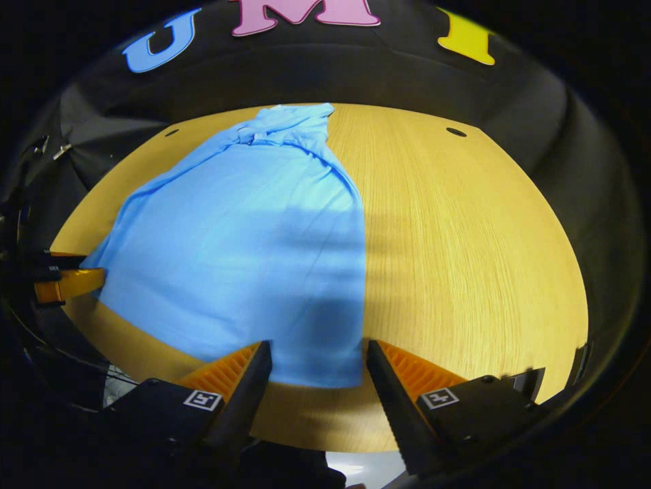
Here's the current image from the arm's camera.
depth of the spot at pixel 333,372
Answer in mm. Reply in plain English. Approximately 116 millimeters.
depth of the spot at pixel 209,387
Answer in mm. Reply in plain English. Approximately 68 millimeters.
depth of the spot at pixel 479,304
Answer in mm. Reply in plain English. Approximately 137 millimeters.
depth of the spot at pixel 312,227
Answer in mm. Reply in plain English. Approximately 188 millimeters.
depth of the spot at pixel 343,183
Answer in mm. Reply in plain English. Approximately 227 millimeters.
